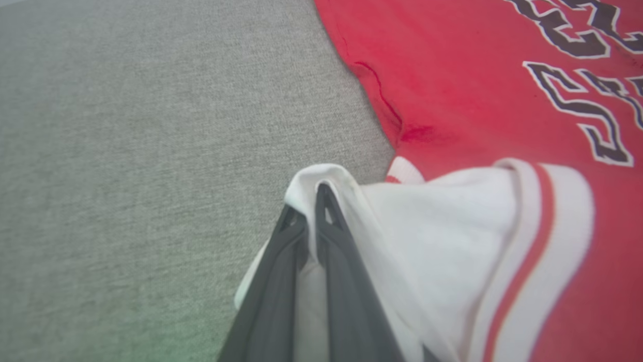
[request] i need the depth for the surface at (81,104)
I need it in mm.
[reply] 126 mm
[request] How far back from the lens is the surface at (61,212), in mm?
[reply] 100 mm
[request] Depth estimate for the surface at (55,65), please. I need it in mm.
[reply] 141 mm
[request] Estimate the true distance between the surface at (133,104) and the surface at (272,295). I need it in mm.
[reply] 123 mm
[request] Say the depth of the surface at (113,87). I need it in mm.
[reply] 130 mm
